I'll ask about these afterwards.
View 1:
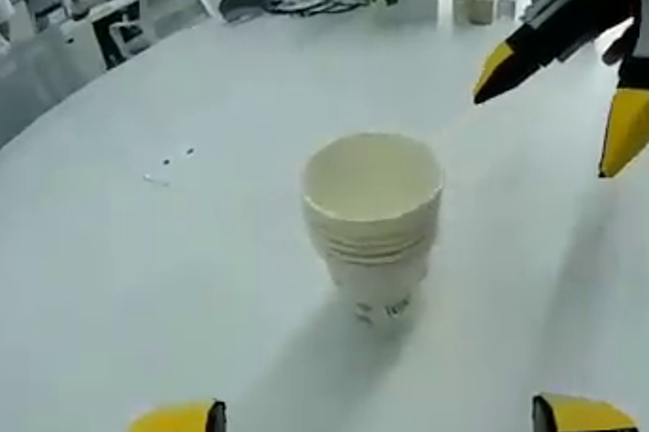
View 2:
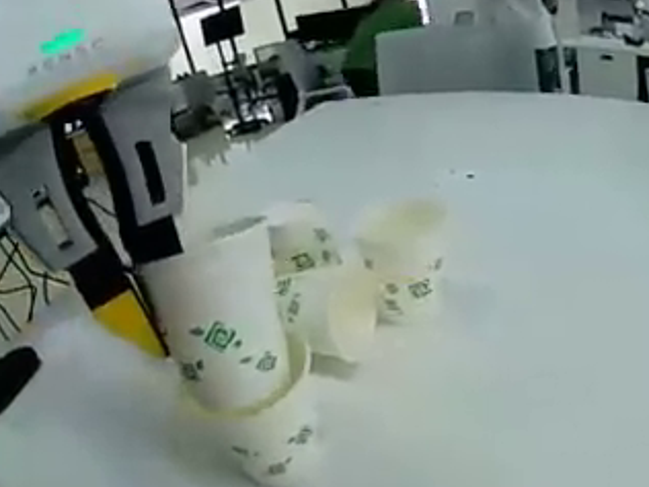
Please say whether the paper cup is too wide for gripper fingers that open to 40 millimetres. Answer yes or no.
Yes.
